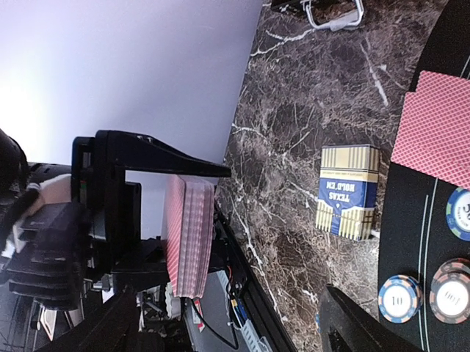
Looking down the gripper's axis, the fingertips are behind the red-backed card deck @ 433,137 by 8.4 cm.
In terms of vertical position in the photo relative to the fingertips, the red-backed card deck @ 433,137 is further up.
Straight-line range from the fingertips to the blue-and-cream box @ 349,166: 18.6 cm.
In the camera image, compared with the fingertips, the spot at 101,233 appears higher.
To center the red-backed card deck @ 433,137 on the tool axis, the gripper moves 15.7 cm to the right and 5.1 cm up.
